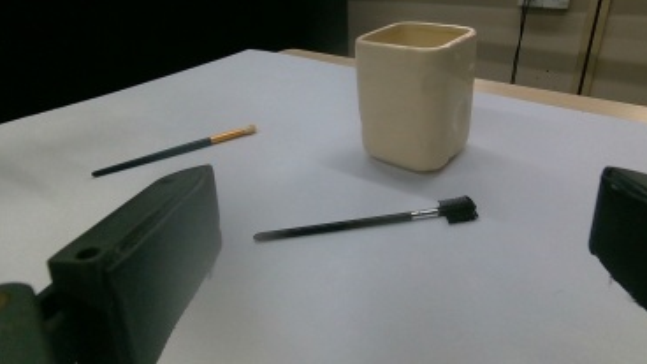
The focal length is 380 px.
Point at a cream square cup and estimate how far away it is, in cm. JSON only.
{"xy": [417, 94], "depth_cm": 28.9}
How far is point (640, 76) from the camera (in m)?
1.288
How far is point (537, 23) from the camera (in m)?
1.386
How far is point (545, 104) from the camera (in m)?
0.489
